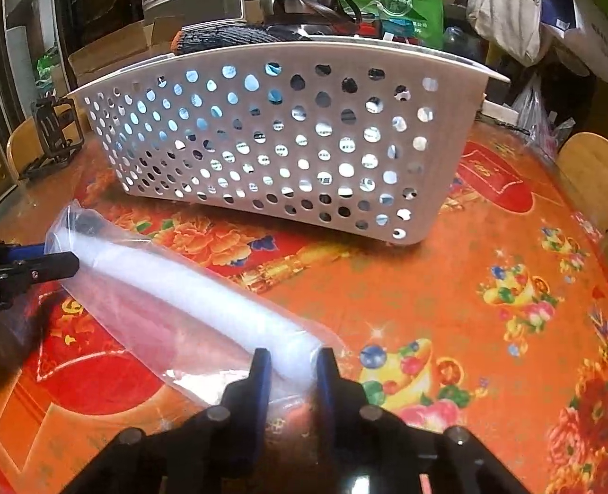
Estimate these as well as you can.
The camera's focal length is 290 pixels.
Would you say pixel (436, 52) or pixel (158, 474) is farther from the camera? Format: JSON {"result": "pixel (436, 52)"}
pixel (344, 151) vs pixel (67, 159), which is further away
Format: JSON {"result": "pixel (67, 159)"}
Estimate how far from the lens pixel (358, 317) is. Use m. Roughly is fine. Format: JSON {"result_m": 0.15}
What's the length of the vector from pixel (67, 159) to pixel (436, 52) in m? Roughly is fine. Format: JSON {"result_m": 0.54}
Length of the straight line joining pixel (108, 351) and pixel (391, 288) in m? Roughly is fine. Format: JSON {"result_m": 0.17}
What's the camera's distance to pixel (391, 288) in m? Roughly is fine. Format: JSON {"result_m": 0.17}
